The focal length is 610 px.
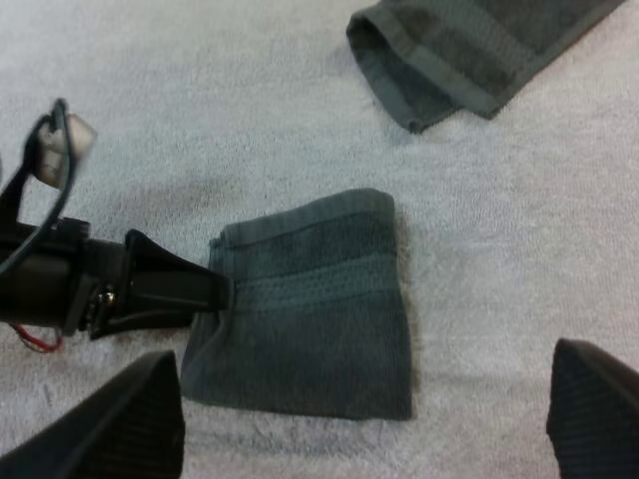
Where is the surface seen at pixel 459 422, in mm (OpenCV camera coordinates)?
(80, 105, 368)

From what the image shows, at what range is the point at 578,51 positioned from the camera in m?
0.459

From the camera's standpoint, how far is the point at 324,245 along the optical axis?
438 mm

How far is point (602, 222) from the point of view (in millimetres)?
398

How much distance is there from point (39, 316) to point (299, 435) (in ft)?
0.564

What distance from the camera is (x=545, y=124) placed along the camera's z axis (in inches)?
17.31

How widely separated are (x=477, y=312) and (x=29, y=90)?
494 millimetres

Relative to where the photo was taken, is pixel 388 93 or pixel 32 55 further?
pixel 32 55

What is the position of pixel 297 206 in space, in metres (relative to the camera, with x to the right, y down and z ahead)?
(-0.023, -0.033, 0.467)

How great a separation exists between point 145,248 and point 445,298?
19.5cm

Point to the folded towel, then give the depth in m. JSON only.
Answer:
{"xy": [319, 310], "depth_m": 0.421}

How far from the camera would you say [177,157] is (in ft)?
1.711

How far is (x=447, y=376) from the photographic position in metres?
0.381

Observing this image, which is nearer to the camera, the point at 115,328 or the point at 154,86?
the point at 115,328

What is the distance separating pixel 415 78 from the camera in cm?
47.8

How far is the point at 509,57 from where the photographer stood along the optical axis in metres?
0.462

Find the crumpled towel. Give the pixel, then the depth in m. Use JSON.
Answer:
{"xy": [479, 51], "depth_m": 0.467}

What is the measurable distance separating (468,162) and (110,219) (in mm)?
295

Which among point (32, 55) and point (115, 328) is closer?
point (115, 328)
